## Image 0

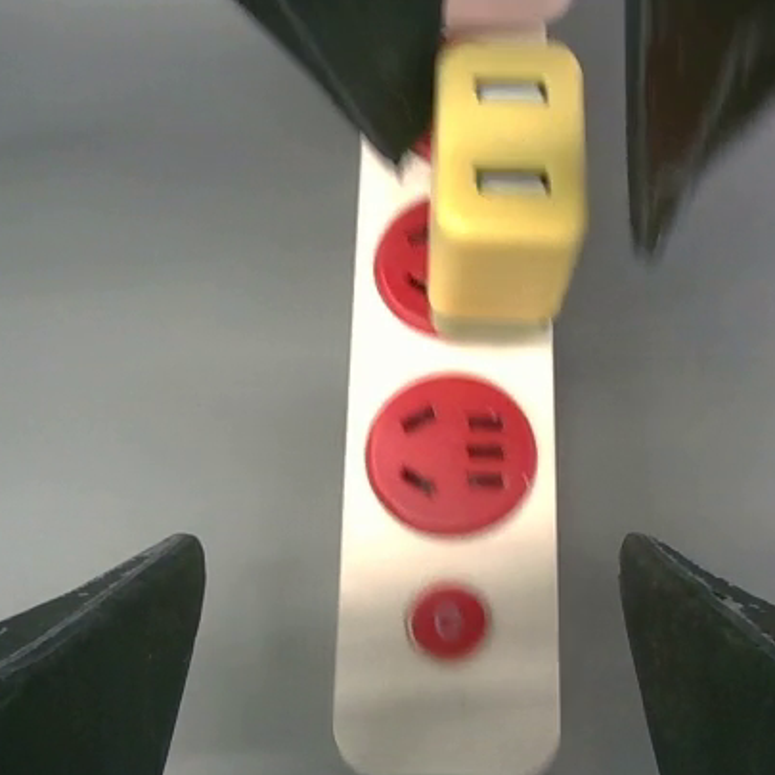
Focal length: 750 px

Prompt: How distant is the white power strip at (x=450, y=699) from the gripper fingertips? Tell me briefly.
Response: 0.03m in a straight line.

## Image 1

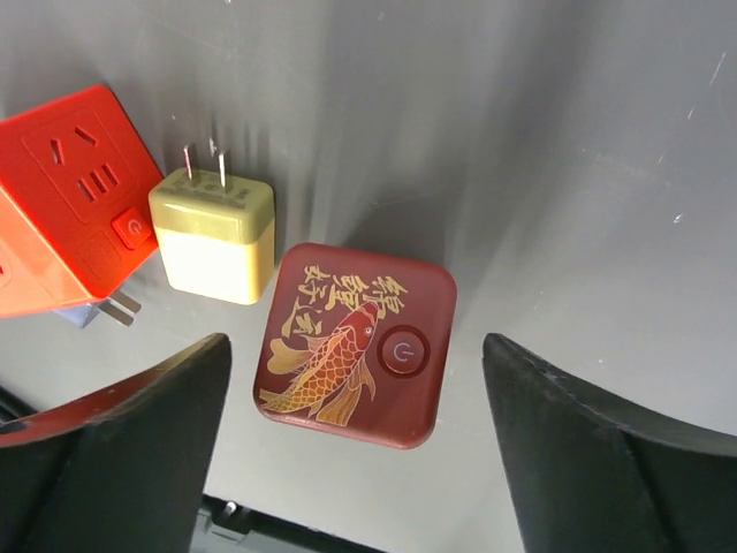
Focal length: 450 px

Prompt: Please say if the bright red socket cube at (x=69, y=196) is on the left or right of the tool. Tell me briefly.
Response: The bright red socket cube at (x=69, y=196)? left.

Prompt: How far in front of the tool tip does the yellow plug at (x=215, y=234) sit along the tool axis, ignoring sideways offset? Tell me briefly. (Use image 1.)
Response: About 0.04m along the axis.

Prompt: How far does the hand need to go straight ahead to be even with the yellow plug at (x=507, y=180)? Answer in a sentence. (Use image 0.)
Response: I'd say 0.04m.

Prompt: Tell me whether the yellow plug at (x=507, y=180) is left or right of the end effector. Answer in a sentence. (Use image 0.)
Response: Pretty sure it's right.

